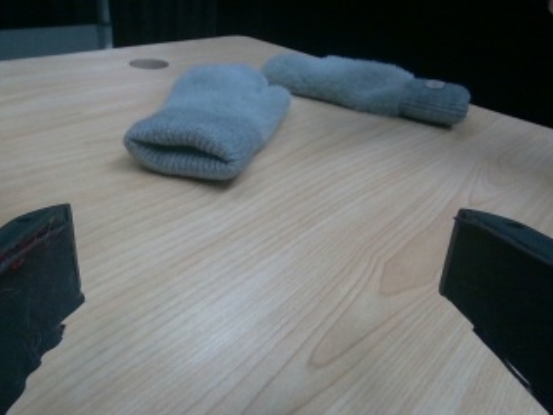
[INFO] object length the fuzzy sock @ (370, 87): 212 millimeters
